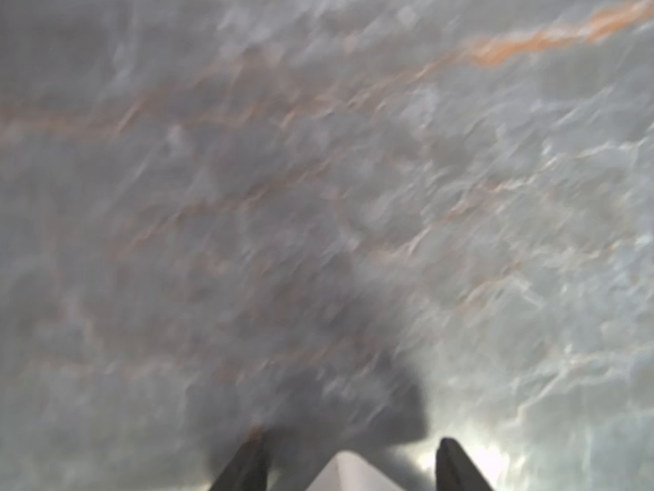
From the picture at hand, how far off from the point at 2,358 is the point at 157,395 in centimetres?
3.6

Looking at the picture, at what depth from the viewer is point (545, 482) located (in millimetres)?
102

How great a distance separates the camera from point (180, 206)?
87mm

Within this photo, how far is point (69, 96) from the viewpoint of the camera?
8.3 centimetres

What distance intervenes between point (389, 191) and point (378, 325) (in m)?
0.03

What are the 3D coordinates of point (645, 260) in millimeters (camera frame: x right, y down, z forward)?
(91, 4, 97)

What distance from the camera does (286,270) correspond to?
91 millimetres

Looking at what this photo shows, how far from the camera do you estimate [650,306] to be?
0.324 feet

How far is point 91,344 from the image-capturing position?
3.52 inches

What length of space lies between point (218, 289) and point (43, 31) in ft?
0.21

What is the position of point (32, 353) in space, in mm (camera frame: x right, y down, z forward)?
(-71, 24, 89)

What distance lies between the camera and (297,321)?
9.2 centimetres

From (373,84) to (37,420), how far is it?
0.11 m

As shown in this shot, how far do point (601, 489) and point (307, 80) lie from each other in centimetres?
14.0

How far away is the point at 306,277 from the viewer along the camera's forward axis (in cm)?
9.1

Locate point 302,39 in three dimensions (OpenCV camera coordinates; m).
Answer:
(-0.005, -0.045, 0.085)

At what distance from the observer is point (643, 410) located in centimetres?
10.2

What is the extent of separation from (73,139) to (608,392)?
155 millimetres
